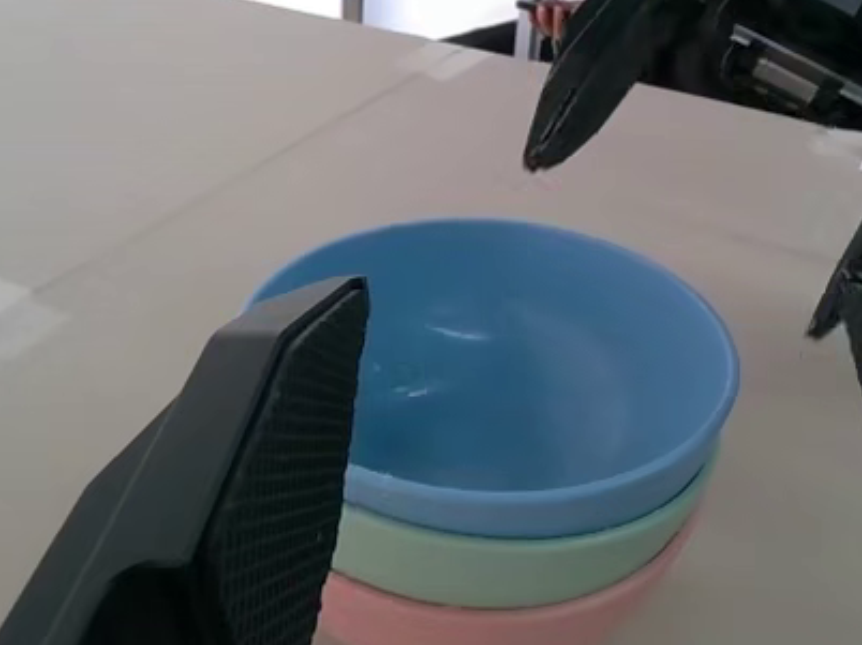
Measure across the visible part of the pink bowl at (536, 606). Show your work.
Actual size: about 7.9 cm
Edge pixels: (337, 639), (653, 588)
Apparent size = sqrt((653 - 337)^2 + (639 - 588)^2) = 320 px
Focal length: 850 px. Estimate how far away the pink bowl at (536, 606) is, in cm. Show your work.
Depth = focal length * actual size / apparent size = 850 * 7.9 / 320 = 21.0 cm
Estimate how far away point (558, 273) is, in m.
0.265
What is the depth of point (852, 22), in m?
0.211
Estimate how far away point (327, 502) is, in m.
0.086
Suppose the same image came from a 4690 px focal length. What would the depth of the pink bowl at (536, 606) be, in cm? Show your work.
Depth = focal length * actual size / apparent size = 4690 * 7.9 / 320 = 115.8 cm
